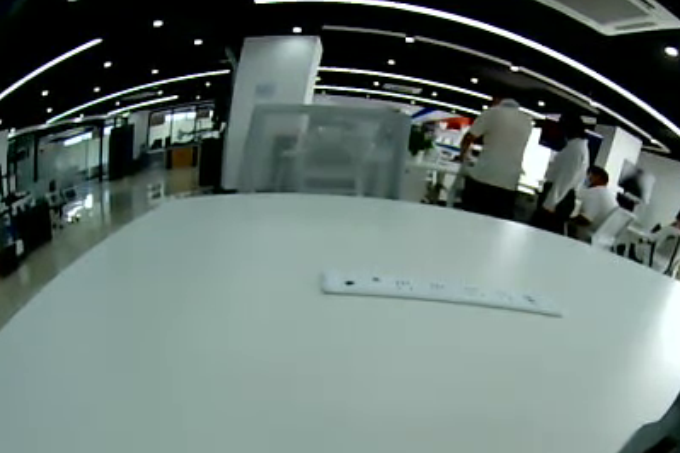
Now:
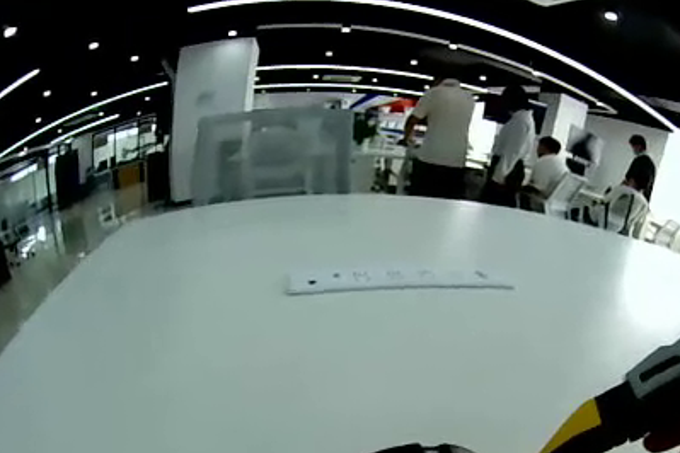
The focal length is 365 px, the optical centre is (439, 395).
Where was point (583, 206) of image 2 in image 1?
[629, 243]
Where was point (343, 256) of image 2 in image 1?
[385, 261]
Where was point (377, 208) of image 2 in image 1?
[425, 218]
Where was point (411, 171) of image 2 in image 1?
[463, 188]
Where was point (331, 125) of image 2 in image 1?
[388, 131]
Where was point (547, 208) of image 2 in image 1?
[594, 241]
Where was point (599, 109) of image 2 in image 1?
[652, 146]
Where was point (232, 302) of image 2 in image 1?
[263, 292]
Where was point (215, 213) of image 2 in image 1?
[259, 202]
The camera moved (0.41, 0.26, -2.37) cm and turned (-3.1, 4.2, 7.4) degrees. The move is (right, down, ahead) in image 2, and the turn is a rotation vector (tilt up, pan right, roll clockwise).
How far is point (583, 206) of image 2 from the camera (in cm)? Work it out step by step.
Match in image 1: (629, 243)
Lens distortion: too large to triangulate
Depth ≈ 345.9 cm
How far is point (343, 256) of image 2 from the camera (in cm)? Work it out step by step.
Match in image 1: (385, 261)
Lens distortion: too large to triangulate
Depth ≈ 46.9 cm
